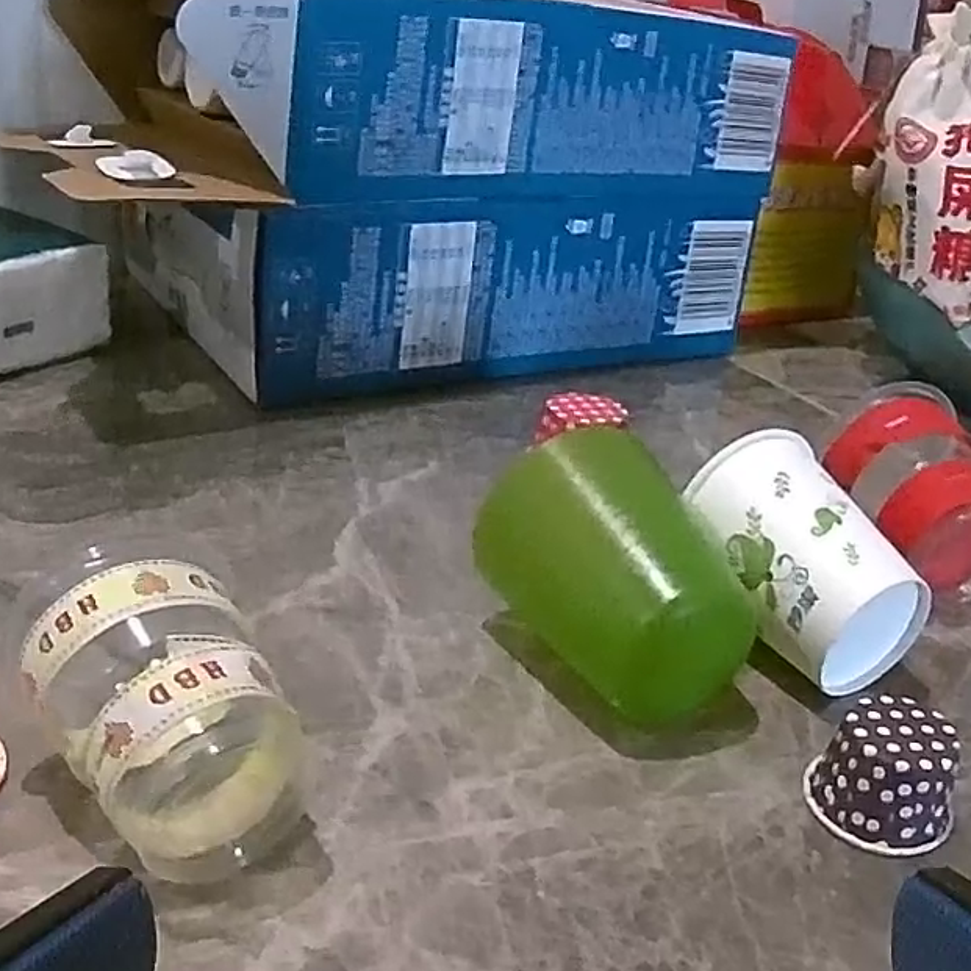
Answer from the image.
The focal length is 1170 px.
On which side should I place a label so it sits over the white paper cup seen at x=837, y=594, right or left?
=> right
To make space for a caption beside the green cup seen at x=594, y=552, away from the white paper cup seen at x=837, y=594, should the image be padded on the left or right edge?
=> left
